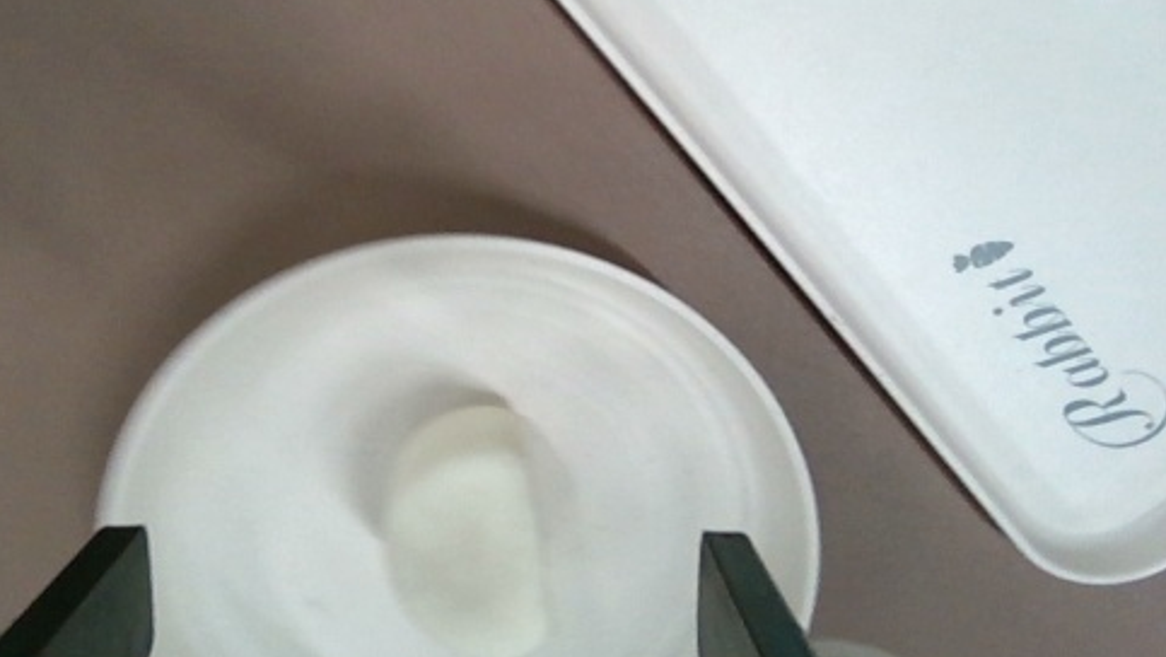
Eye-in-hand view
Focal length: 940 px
- the pale bun at <476, 522> span across (millimetres): 38
- the pale bun at <476, 522> major axis length (millimetres): 63
- the plate at <245, 452> camera depth (millimetres): 258
